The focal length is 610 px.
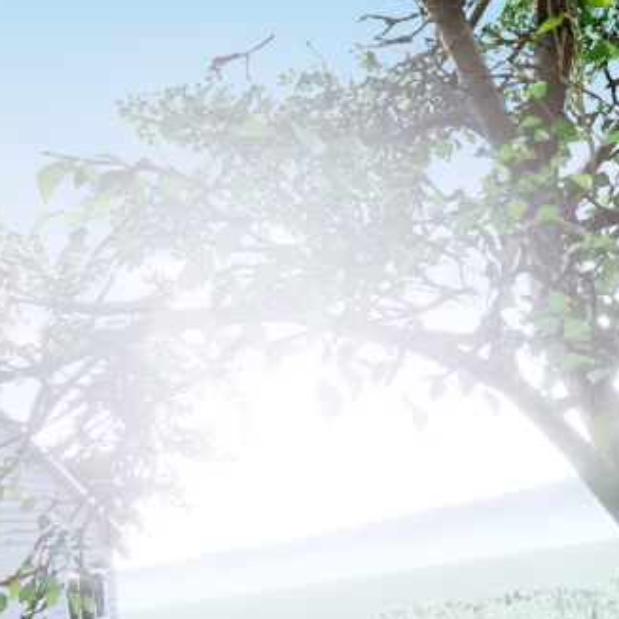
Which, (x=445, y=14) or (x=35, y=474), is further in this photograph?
(x=35, y=474)

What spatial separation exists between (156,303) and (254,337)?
440 centimetres

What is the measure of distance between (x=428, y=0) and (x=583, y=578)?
44.1m

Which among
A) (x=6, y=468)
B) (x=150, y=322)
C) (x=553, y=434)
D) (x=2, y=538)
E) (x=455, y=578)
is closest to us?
(x=6, y=468)

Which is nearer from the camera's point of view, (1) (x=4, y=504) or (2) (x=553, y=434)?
(2) (x=553, y=434)

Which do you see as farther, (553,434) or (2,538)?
(2,538)

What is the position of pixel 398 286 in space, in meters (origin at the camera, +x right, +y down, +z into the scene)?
(0.50, -0.10, 3.48)

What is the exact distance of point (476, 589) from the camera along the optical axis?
43.4m

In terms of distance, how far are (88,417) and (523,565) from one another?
60309 millimetres

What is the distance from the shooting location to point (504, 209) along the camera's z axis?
3677mm

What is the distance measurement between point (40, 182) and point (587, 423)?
5.76m

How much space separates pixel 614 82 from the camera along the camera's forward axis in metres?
3.16

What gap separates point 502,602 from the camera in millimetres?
30159

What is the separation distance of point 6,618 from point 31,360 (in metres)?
24.6

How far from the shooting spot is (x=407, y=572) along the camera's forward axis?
68135 millimetres

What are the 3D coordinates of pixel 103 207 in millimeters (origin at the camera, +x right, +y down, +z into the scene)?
(-695, -328, 2070)

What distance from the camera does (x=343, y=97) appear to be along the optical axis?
9489 mm

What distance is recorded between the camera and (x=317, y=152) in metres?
1.21

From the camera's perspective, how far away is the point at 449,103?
29.2ft

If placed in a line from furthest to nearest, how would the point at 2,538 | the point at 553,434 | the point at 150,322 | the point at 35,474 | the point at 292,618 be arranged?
the point at 292,618 → the point at 35,474 → the point at 2,538 → the point at 150,322 → the point at 553,434

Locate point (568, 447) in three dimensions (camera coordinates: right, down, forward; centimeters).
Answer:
(250, 137, 581)

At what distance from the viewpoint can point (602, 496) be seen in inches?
226

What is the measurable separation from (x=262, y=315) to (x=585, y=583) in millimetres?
36569
